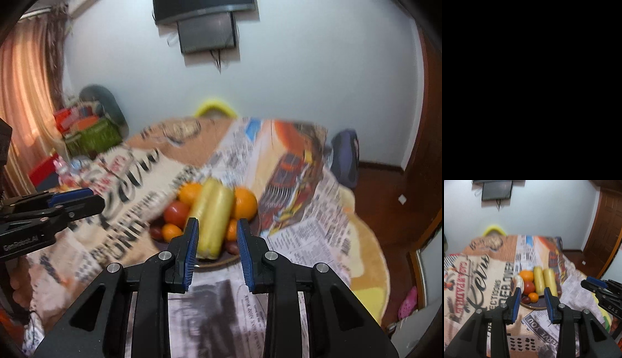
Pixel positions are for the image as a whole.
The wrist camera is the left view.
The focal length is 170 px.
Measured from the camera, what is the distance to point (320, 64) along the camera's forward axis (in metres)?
0.83

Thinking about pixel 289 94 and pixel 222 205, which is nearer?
pixel 222 205

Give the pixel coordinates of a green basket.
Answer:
(94, 138)

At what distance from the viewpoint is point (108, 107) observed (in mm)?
1225

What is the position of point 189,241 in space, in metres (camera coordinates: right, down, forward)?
(-0.015, 0.035, 0.094)

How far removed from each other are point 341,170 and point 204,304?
125.3cm

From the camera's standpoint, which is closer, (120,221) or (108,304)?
(108,304)

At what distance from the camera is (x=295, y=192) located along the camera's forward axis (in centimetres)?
32.8

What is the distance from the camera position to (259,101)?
3.744 ft

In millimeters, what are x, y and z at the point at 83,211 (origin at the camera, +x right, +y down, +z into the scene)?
(-116, 25, 114)

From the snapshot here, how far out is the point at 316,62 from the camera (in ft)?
2.72

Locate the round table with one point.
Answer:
(367, 264)

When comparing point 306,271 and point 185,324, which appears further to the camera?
point 185,324

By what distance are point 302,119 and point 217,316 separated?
135.6cm

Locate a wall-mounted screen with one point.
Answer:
[206, 33]

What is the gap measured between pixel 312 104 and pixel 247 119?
86.6 centimetres

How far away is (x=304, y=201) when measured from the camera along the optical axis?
30.2 centimetres

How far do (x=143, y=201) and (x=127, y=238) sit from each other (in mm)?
103

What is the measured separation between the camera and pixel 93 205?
12.7 centimetres

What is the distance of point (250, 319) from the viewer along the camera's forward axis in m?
0.16
